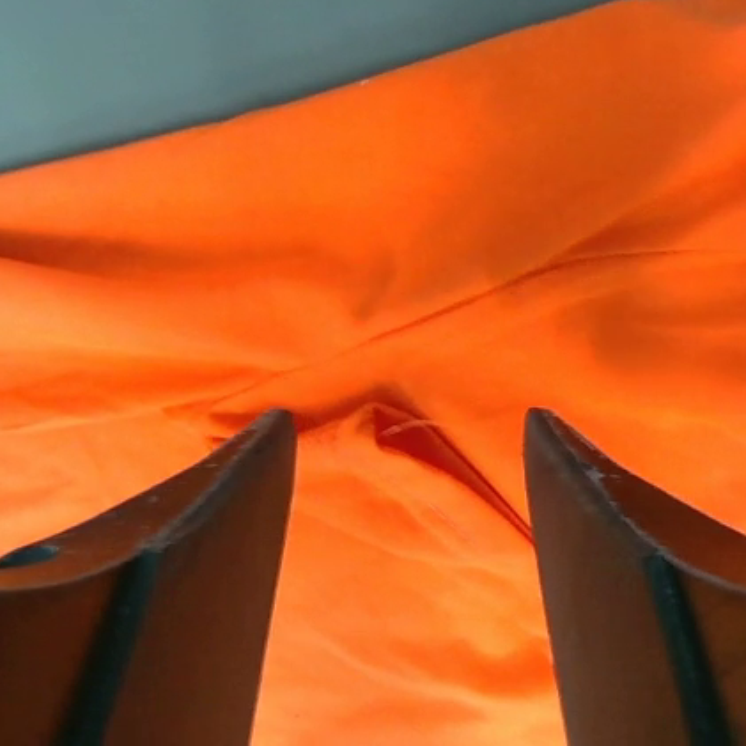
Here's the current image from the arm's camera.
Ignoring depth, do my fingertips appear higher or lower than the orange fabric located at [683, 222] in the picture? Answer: Lower.
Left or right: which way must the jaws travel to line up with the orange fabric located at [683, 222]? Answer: Right.
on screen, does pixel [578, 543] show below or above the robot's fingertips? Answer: Below.
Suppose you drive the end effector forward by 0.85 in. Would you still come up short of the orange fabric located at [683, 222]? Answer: Yes.
